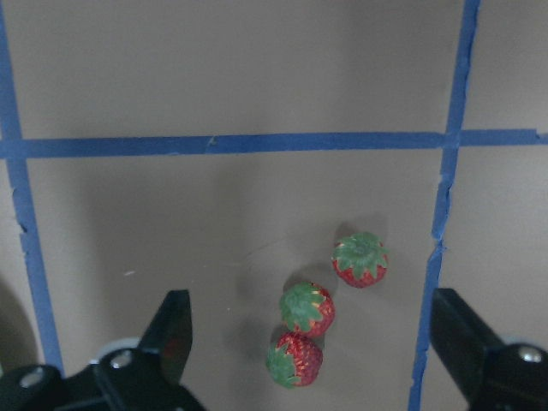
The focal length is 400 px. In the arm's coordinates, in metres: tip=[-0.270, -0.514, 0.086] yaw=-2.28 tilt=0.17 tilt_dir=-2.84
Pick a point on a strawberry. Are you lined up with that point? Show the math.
Strawberry: pixel (360, 260)
Spot straight below the gripper: (283, 230)
Error right in the image ≈ 0.039 m
Error up in the image ≈ -0.011 m
Image right, in the arm's axes = (cos(yaw), sin(yaw)) = (cos(-2.28), sin(-2.28)) = (-0.651, -0.759)
Image up, in the arm's axes = (-sin(yaw), cos(yaw)) = (0.759, -0.651)
Move = error right · image right + error up · image up = 0.039 · (-0.651, -0.759) + (-0.011) · (0.759, -0.651) = (-0.034, -0.022) m
Goal = tip + move = (-0.270, -0.514) + (-0.034, -0.022) = (-0.304, -0.536) m
Distance to move = √((-0.034)² + (-0.022)²) = 0.040 m
Lined up (within 0.02 m)? 0.040 ≥ 0.02, so no
